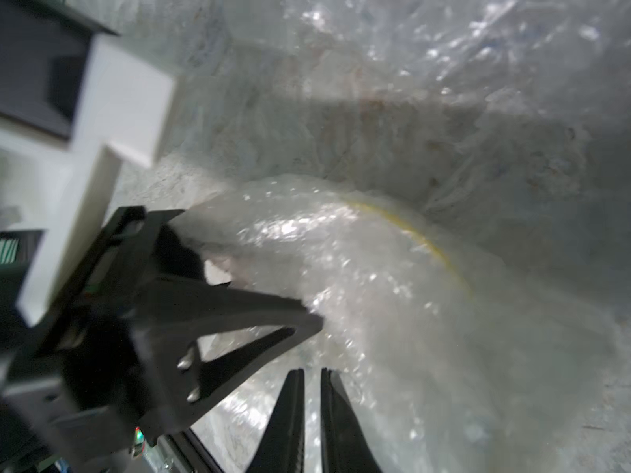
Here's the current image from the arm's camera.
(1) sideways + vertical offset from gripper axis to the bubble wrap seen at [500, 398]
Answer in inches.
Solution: right 3.7 inches; down 1.4 inches
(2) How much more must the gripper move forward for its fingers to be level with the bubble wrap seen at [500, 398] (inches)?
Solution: 0.8 inches
